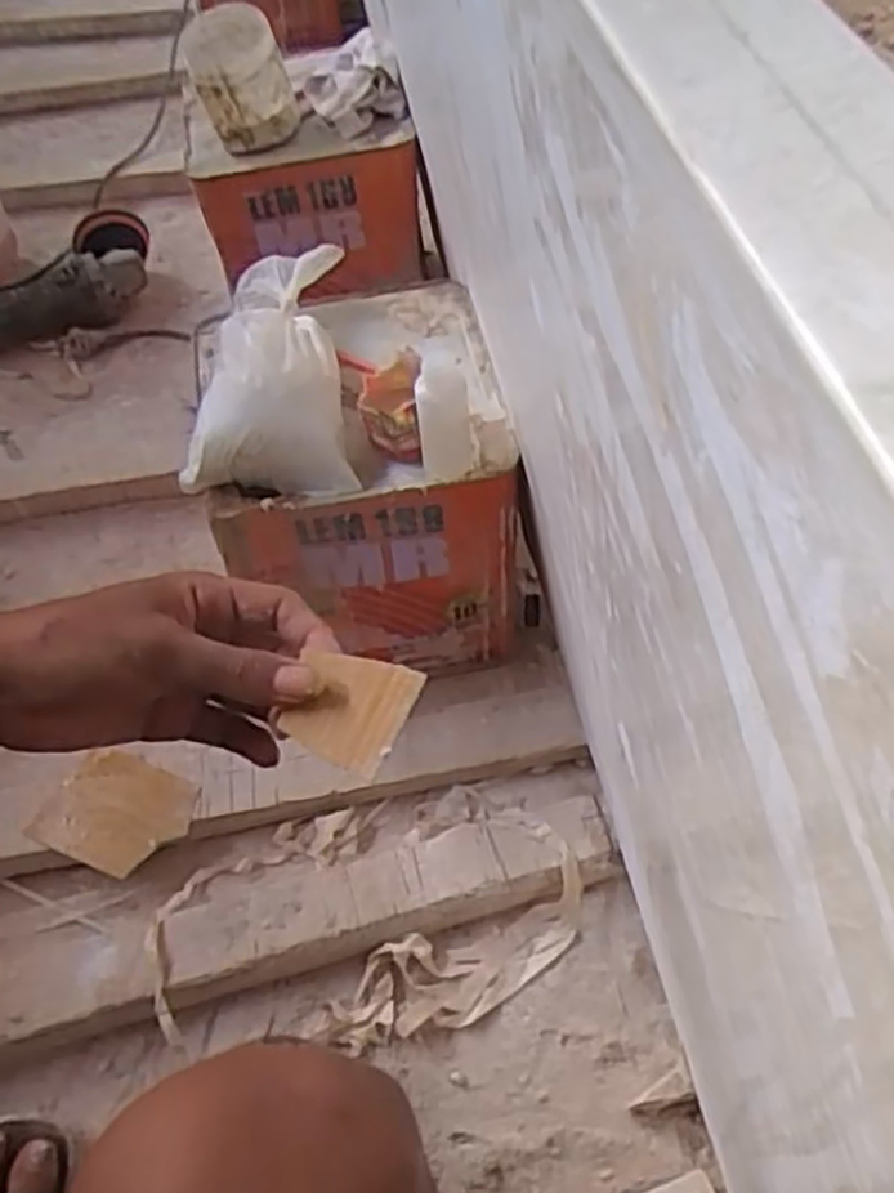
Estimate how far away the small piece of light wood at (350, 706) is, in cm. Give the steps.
Edges: (301, 656), (417, 702)
Physical size ≈ 4.8 cm
Apparent size = √((417 - 301)² + (702 - 656)²) = 125 px
Focal length ≈ 960 px
Depth = focal length × physical size / apparent size = 960 × 4.8 / 125 = 36.9 cm
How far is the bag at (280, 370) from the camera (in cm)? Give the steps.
Edges: (277, 255), (277, 492)
Physical size ≈ 18.6 cm
Apparent size = 492 - 255 = 237 px
Depth = focal length × physical size / apparent size = 960 × 18.6 / 237 = 75.3 cm
